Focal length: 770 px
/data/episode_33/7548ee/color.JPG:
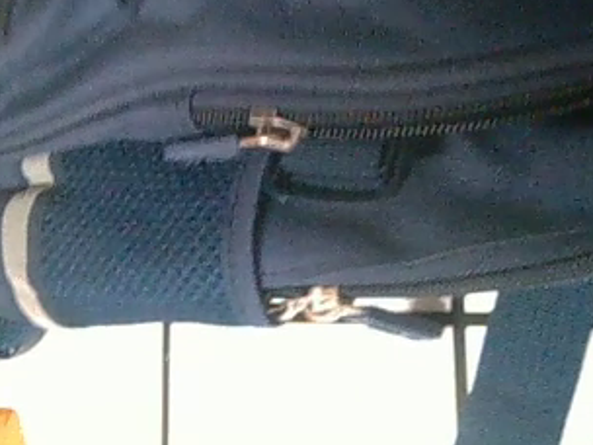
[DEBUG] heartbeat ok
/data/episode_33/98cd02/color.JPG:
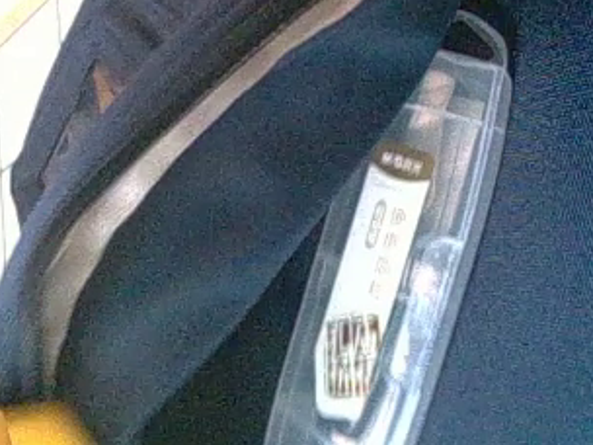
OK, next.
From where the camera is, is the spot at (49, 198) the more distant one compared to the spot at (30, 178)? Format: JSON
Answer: {"estimate": false}
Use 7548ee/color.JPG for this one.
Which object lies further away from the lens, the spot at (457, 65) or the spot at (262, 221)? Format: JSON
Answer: {"estimate": "spot at (262, 221)"}
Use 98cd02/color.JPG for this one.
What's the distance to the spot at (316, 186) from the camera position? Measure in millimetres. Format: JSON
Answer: {"estimate_mm": 148}
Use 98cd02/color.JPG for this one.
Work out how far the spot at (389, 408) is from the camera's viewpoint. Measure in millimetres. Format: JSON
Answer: {"estimate_mm": 207}
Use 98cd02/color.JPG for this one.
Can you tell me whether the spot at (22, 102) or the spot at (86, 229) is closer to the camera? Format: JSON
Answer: {"estimate": "spot at (86, 229)"}
